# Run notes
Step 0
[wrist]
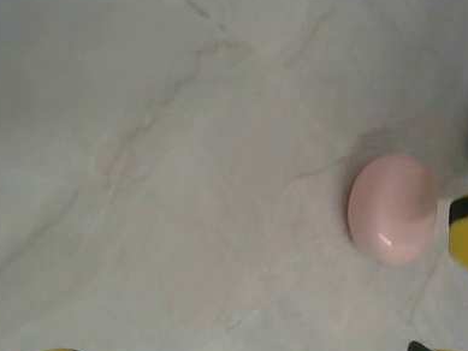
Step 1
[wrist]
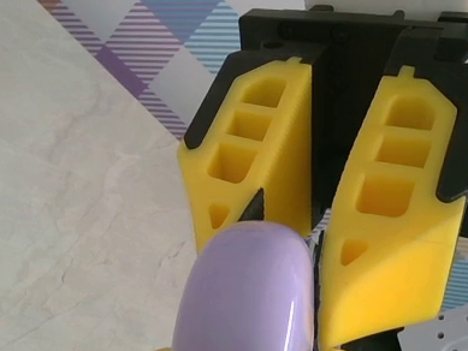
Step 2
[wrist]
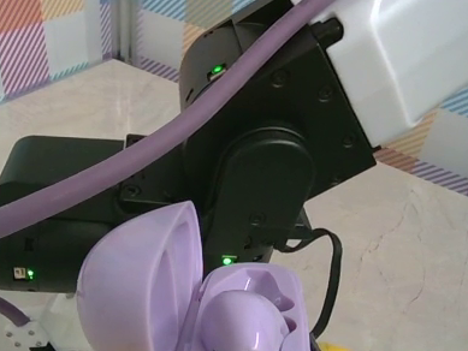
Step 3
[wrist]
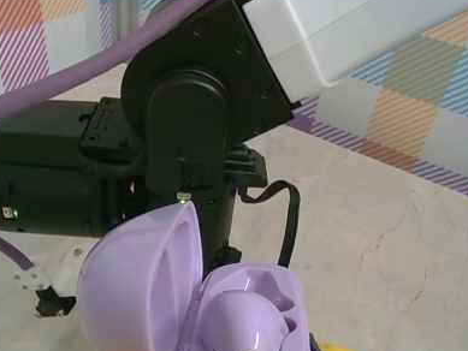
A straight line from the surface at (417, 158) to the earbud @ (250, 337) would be 71.7 centimetres long.
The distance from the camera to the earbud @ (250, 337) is 6.7 centimetres.
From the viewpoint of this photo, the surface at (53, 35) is 75.4 centimetres away.
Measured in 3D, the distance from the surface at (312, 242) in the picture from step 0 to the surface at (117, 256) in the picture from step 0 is 8.5 centimetres.
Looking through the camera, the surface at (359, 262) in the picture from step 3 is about 49.9 centimetres away.
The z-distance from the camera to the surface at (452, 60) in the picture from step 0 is 25.9 centimetres.
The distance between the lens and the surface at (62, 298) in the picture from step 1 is 39.0 centimetres.
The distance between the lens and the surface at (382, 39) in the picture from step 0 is 22.4 centimetres.
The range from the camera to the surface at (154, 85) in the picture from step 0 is 15.7 centimetres.
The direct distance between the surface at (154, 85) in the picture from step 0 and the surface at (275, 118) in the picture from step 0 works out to 5.2 centimetres.
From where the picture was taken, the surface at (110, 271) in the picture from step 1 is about 44.2 centimetres away.
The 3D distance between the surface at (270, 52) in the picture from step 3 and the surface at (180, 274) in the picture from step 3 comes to 12.5 centimetres.
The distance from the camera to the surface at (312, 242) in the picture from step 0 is 19.9 centimetres.
